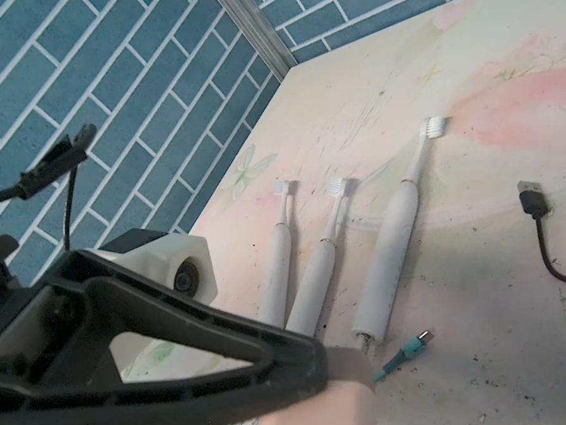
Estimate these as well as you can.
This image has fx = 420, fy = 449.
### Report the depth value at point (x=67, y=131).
Roughly 60 centimeters

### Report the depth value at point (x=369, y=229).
Roughly 39 centimeters

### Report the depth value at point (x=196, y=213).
Roughly 71 centimeters

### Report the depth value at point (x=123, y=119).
Roughly 64 centimeters

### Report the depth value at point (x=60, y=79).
Roughly 59 centimeters

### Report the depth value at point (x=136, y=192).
Roughly 66 centimeters

